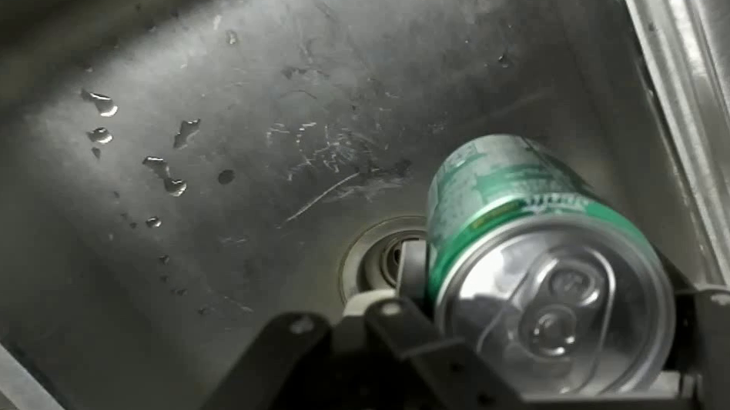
What depth would a depth sensor at the camera report for the spot at [206, 106], in cm?
=> 36.4 cm
dist the spot at [28, 53] to the spot at [574, 336], in cm?
=> 35.4 cm
ok so the spot at [3, 91] and the spot at [574, 295], which one is further away from the camera in this shot
=> the spot at [3, 91]
What distance is the spot at [574, 336] from the camera at, in cm?
=> 13.0 cm
The spot at [475, 48] — depth, in cm?
=> 33.4 cm
